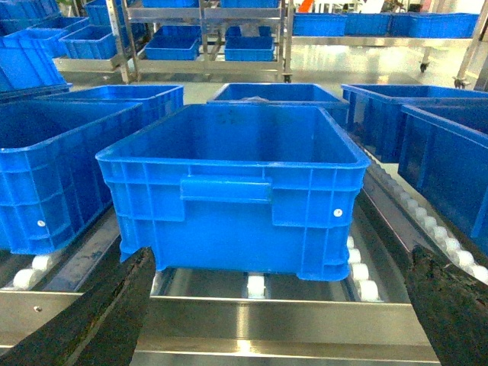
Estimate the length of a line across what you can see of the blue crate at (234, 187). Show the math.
True size: about 29.3 cm
Edge pixels: (104, 179), (355, 196)
Size in the image = sqrt((355 - 104)^2 + (196 - 179)^2) = 252 px
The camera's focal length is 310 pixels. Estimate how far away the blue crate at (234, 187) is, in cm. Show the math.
Distance = focal length * true size / size in the image = 310 * 29.3 / 252 = 36.0 cm
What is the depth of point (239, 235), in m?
0.38
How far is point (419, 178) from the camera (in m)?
0.66
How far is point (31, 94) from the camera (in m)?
0.95
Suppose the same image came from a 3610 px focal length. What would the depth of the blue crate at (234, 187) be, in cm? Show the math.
Distance = focal length * true size / size in the image = 3610 * 29.3 / 252 = 419.7 cm
